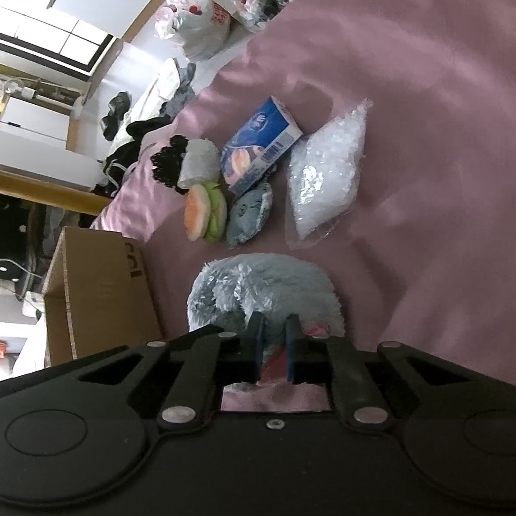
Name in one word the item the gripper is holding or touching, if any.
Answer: Plush
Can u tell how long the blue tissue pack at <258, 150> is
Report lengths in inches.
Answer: 2.7 inches
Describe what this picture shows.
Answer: A black gripper reaches toward a fluffy grey plush on a pink satiny sheet, with a cardboard box, a clear bag of white material and several small items nearby.
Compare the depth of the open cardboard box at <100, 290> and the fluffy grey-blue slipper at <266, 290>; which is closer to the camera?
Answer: The fluffy grey-blue slipper
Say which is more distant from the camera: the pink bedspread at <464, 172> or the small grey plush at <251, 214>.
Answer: The small grey plush
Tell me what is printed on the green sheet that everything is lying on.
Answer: The sheet is pink, not green.
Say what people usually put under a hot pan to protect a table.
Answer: A trivet
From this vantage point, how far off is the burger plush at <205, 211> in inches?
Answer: 9.2 inches
